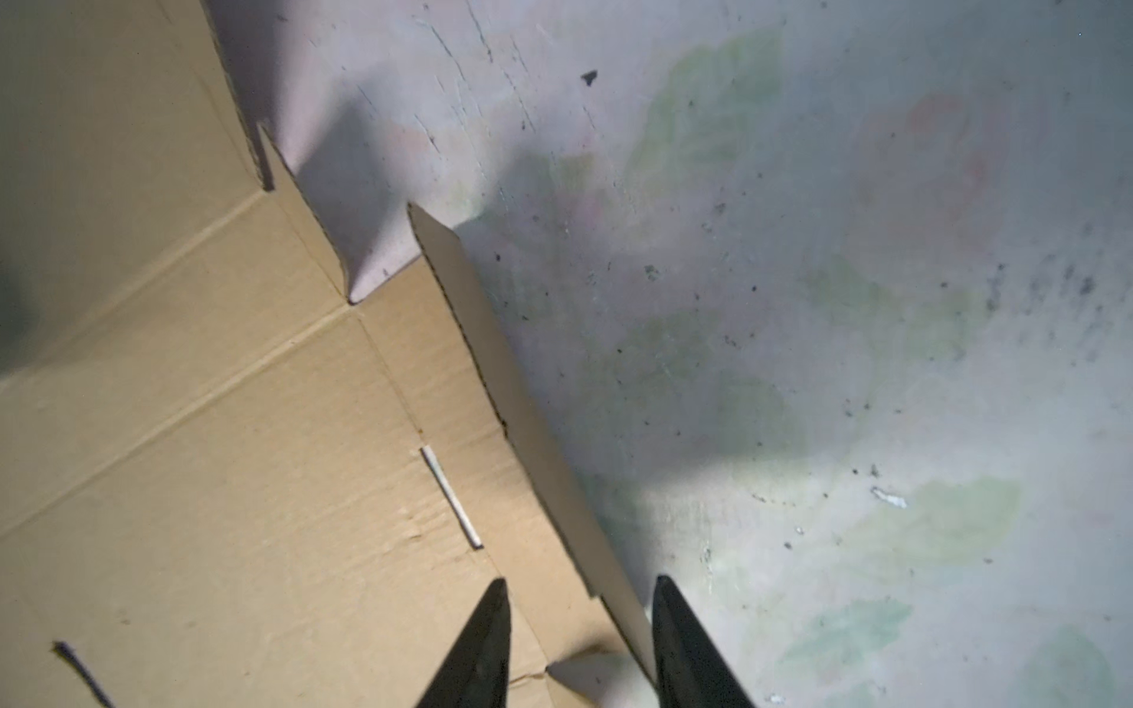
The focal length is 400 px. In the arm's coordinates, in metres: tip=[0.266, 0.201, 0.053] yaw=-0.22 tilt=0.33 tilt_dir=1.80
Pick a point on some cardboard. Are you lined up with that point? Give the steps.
Cardboard: pixel (233, 541)
Where the gripper would land: (590, 506)
Gap right in the image ≈ -0.139 m
Gap up in the image ≈ -0.022 m
Image right, in the arm's axes = (cos(yaw), sin(yaw)) = (cos(-0.22), sin(-0.22)) = (0.976, -0.218)
Image up, in the arm's axes = (-sin(yaw), cos(yaw)) = (0.218, 0.976)
Move = gap right * image right + gap up * image up = -0.139 * (0.976, -0.218) + (-0.022) * (0.218, 0.976) = (-0.140, 0.009) m
Goal = tip + move = (0.266, 0.201) + (-0.140, 0.009) = (0.126, 0.210) m
Distance to move = sqrt((-0.140)^2 + 0.009^2) = 0.140 m
Lined up (within 0.02 m)? 0.140 >= 0.02, so no
